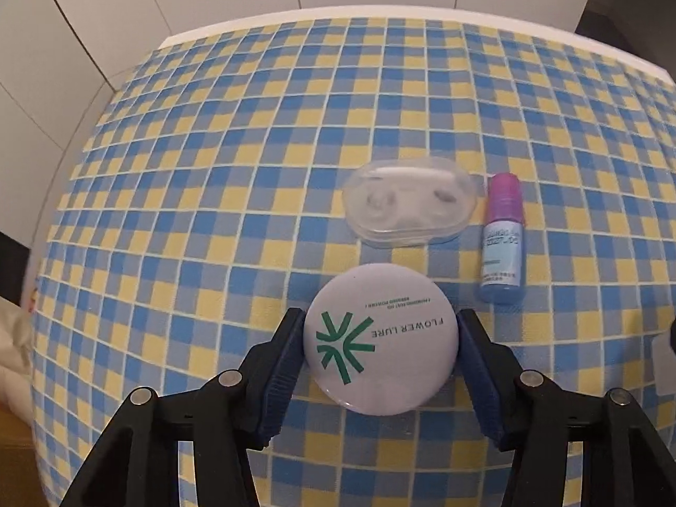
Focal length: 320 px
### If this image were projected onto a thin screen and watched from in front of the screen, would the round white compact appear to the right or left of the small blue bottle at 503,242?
left

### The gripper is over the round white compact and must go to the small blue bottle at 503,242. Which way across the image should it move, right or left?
right

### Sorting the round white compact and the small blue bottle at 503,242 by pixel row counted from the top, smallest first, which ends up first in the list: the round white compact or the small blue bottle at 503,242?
the small blue bottle

